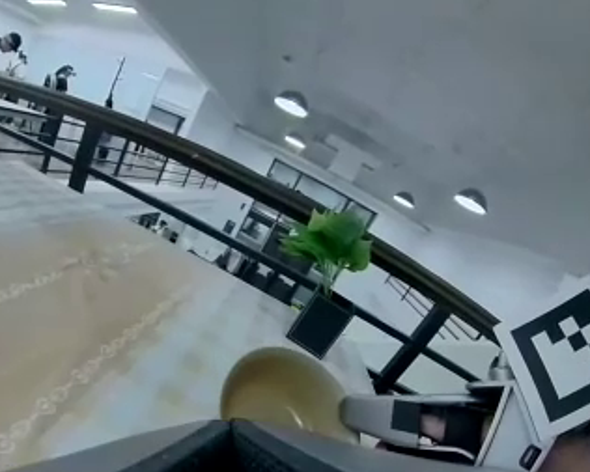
The spot at pixel (x=58, y=409) lies at roughly 7 inches from the camera.
The spot at pixel (x=398, y=43) has a depth from the camera of 126 inches.
The image puts the spot at pixel (x=183, y=303) at a depth of 18 inches.
